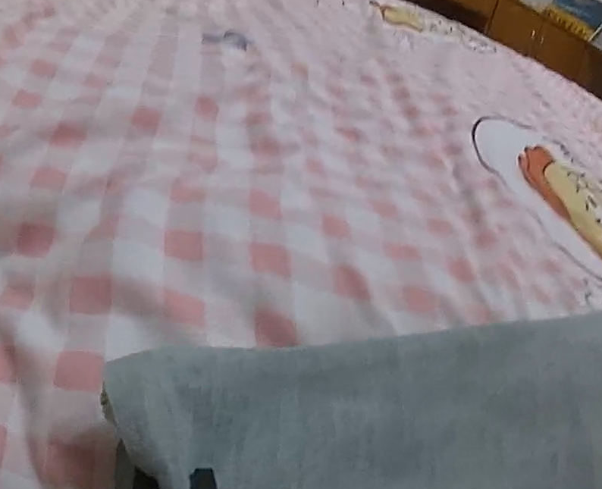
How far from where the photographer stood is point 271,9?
612 mm

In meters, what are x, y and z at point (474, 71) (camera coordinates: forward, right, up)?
(0.658, 0.281, 0.276)

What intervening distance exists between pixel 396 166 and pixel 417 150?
44 millimetres

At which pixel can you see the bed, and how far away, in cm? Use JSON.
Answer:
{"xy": [108, 146], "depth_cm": 22.9}

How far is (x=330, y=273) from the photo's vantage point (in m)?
0.21

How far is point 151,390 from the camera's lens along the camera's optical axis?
13.4 cm

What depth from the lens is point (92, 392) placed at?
13.9cm

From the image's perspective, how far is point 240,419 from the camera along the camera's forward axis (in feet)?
0.45

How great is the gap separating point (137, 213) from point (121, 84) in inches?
4.92

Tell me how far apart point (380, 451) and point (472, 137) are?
1.222 feet

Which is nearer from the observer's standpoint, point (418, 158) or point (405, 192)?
point (405, 192)

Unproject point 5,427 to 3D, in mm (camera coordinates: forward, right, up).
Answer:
(123, -98, -59)

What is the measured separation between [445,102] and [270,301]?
39.0 centimetres

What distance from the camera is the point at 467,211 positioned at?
12.28 inches

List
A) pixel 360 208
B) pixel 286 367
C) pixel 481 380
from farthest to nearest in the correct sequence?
pixel 360 208, pixel 481 380, pixel 286 367

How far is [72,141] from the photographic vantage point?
0.727 ft

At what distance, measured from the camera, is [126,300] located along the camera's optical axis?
167 millimetres

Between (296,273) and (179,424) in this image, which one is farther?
(296,273)
